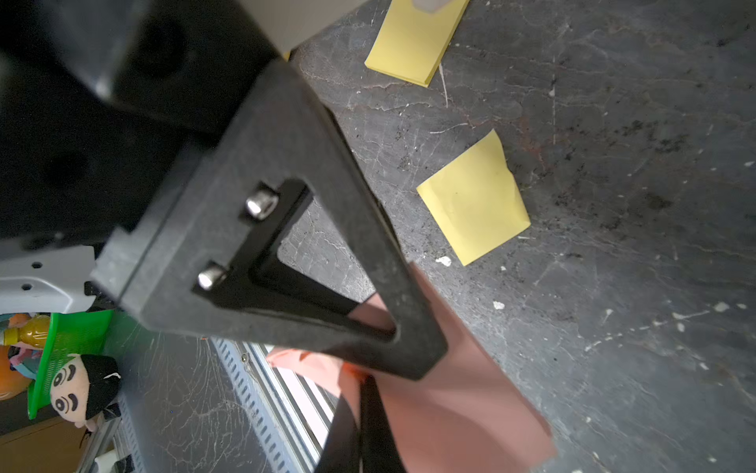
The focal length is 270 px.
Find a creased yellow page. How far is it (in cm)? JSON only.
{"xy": [471, 194], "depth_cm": 22.2}
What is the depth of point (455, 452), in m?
0.086
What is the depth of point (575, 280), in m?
0.187
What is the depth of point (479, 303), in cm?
21.8
